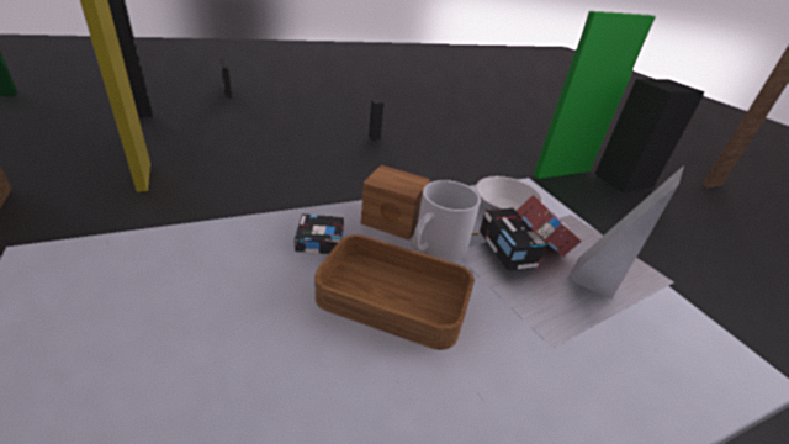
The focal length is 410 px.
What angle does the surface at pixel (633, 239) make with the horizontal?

90 degrees

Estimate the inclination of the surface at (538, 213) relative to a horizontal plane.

53 degrees

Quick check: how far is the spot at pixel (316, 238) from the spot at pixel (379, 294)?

13 cm

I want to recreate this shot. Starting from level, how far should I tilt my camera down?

35 degrees

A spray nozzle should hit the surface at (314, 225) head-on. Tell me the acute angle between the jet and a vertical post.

0 degrees

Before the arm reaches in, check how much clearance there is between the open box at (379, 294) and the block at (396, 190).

7 cm

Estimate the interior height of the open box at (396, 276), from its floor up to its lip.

3 cm

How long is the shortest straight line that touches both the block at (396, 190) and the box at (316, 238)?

3 cm

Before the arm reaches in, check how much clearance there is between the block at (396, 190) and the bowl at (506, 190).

11 cm

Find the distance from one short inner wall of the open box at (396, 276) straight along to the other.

19 cm

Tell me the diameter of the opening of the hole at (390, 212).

4 cm

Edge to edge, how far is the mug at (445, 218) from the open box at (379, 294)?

1 cm

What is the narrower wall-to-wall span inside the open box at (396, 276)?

11 cm

